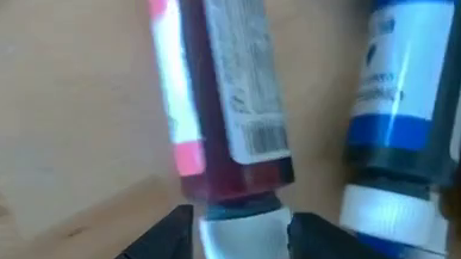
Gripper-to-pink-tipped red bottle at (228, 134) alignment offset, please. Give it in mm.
5 millimetres to the left, 25 millimetres up
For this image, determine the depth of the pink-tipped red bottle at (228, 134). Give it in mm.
105 millimetres
